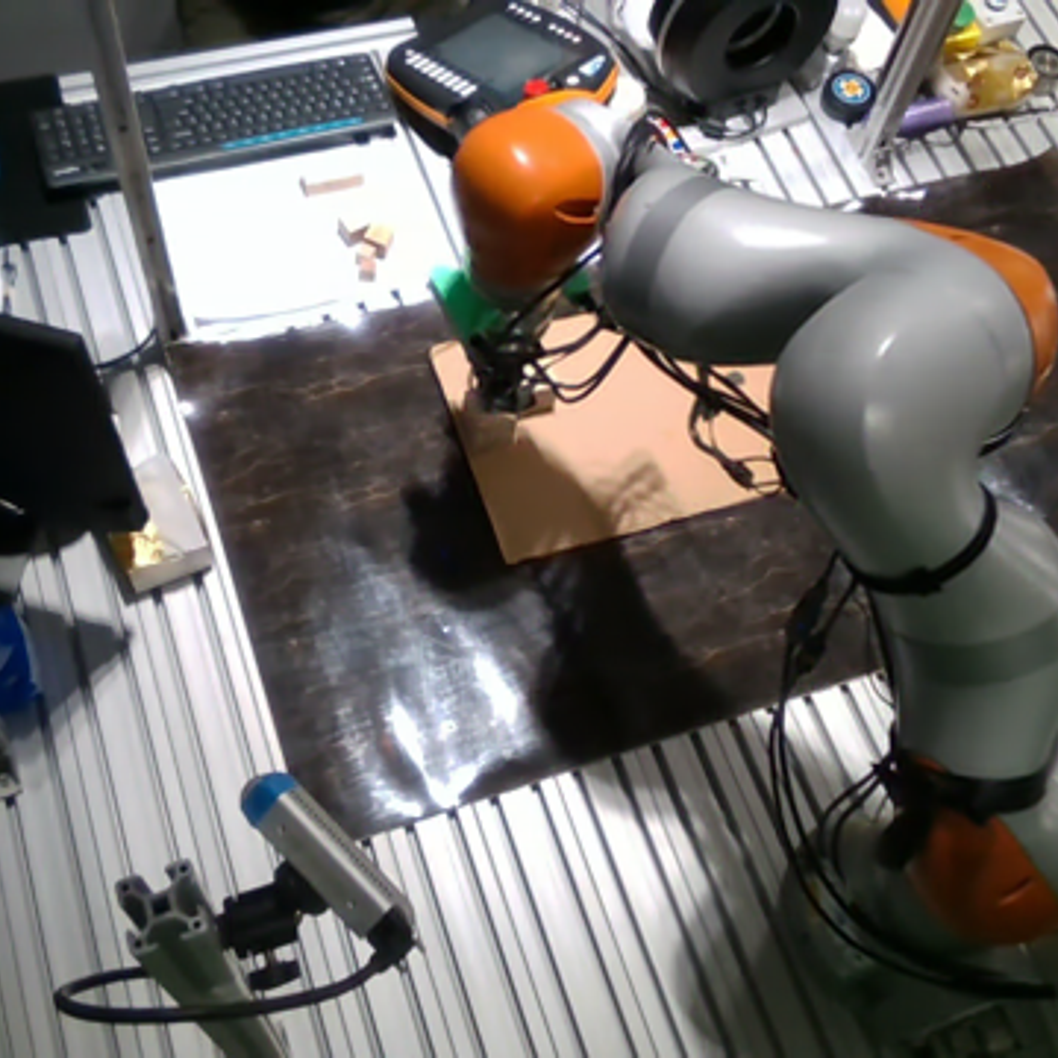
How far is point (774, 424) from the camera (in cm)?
85.5
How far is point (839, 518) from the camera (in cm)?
85.4
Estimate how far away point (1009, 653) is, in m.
0.89
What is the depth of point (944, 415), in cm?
81.2
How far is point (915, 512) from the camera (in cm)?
83.1
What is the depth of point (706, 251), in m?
0.93
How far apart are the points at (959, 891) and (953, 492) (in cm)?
30.1
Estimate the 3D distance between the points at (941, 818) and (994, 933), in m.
0.09
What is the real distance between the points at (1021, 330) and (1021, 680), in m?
0.24
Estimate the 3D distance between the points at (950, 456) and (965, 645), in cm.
14.4
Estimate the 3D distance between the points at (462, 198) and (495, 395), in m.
0.34
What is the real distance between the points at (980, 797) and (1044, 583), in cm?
15.8
